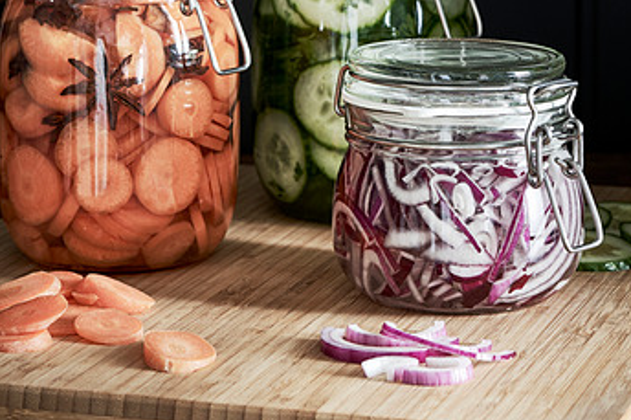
the star anise near (105, 85) breadth	40 mm.
the glass lid near (455, 63) actual length	91 mm.
est. distance the glass lid near (455, 63) to the sliced carrot near (8, 294)	212 mm.
depth of the star anise near (105, 85)	929 mm.
the sliced carrot near (8, 294) depth estimate	889 mm.
